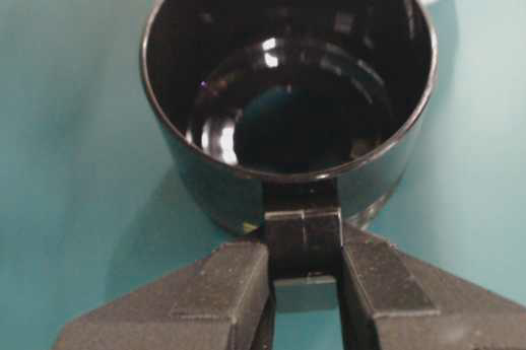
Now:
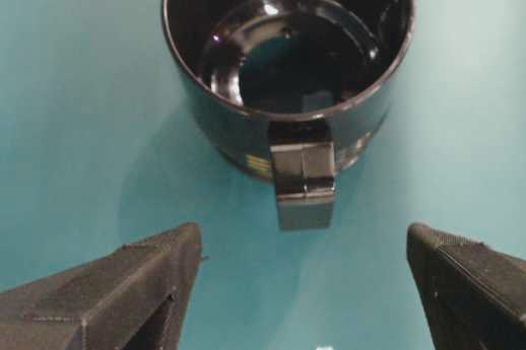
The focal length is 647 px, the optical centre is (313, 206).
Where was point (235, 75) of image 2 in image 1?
[229, 132]
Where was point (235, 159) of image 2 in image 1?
[229, 227]
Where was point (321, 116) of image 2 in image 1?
[326, 176]
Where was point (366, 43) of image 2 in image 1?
[378, 95]
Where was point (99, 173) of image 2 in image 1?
[77, 244]
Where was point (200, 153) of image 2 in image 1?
[192, 220]
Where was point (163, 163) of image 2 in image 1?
[150, 232]
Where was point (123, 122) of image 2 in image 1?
[106, 185]
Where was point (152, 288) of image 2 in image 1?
on the gripper
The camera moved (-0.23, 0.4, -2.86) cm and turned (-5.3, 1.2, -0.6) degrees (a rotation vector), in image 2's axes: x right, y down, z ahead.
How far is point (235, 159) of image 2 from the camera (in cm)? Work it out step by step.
Same point in image 1: (229, 227)
Lens distortion: small
Corrected for the turn = (229, 227) rotated by (5.3, -1.2, 0.6) degrees = (215, 166)
Parallax in x = 215 - 235 = -20 px
Pixels from centre = 215 - 313 = -98 px
Depth = (focal length * move right - pixels from centre * move ahead) / parallax = (647 * (-0.23) - (-98) * (-2.86)) / (-20) = (-148.81 - 280.28) / (-20) = -429.09 / (-20) = 21.5 cm
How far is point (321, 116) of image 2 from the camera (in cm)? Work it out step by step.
Same point in image 1: (326, 176)
Lens distortion: small
Corrected for the turn = (326, 176) rotated by (5.3, -1.2, 0.6) degrees = (313, 116)
Parallax in x = 313 - 321 = -8 px, too small to triangulate
Estimated depth ≈ 17.3 cm
